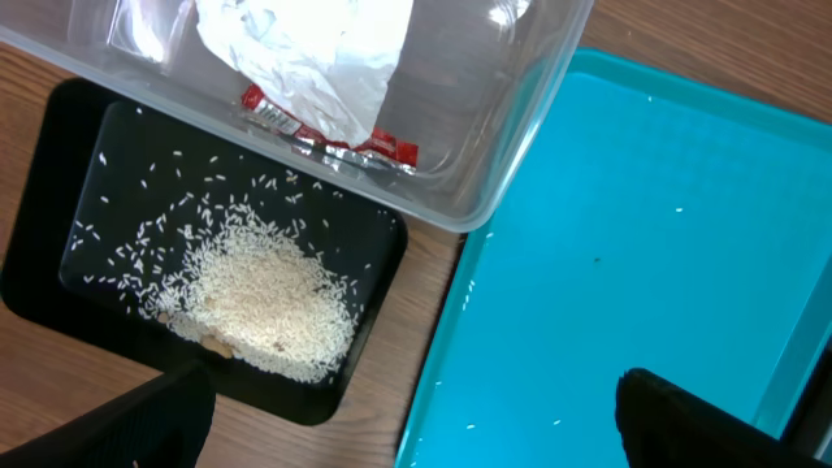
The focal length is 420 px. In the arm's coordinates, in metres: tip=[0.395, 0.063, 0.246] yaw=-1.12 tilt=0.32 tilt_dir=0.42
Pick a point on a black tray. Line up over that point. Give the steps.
Black tray: pixel (76, 307)
Going straight down, the gripper lands at: (413, 234)
Error right in the image ≈ -0.280 m
Error up in the image ≈ -0.062 m
Image right, in the arm's axes = (cos(yaw), sin(yaw)) = (cos(-1.12), sin(-1.12)) = (0.436, -0.900)
Image up, in the arm's axes = (-sin(yaw), cos(yaw)) = (0.900, 0.436)
Move = error right * image right + error up * image up = -0.280 * (0.436, -0.900) + (-0.062) * (0.900, 0.436) = (-0.178, 0.225) m
Target = tip + move = (0.395, 0.063) + (-0.178, 0.225) = (0.217, 0.288) m
Distance to move = sqrt((-0.178)^2 + 0.225^2) = 0.287 m
Lined up before moving (within 0.02 m)? 0.287 >= 0.02, so no
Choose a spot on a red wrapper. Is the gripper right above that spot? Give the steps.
Red wrapper: pixel (382, 144)
Going straight down, the gripper lands at: (413, 234)
Error right in the image ≈ -0.021 m
Error up in the image ≈ 0.068 m
Image right, in the arm's axes = (cos(yaw), sin(yaw)) = (cos(-1.12), sin(-1.12)) = (0.436, -0.900)
Image up, in the arm's axes = (-sin(yaw), cos(yaw)) = (0.900, 0.436)
Move = error right * image right + error up * image up = -0.021 * (0.436, -0.900) + 0.068 * (0.900, 0.436) = (0.052, 0.049) m
Target = tip + move = (0.395, 0.063) + (0.052, 0.049) = (0.447, 0.112) m
Distance to move = sqrt(0.052^2 + 0.049^2) = 0.071 m
Lined up (within 0.02 m)? 0.071 >= 0.02, so no
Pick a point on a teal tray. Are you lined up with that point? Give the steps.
Teal tray: pixel (645, 260)
Going straight down, the gripper lands at: (413, 234)
Error right in the image ≈ 0.189 m
Error up in the image ≈ -0.019 m
Image right, in the arm's axes = (cos(yaw), sin(yaw)) = (cos(-1.12), sin(-1.12)) = (0.436, -0.900)
Image up, in the arm's axes = (-sin(yaw), cos(yaw)) = (0.900, 0.436)
Move = error right * image right + error up * image up = 0.189 * (0.436, -0.900) + (-0.019) * (0.900, 0.436) = (0.065, -0.178) m
Target = tip + move = (0.395, 0.063) + (0.065, -0.178) = (0.460, -0.115) m
Distance to move = sqrt(0.065^2 + (-0.178)^2) = 0.189 m
Lined up (within 0.02 m)? 0.189 >= 0.02, so no
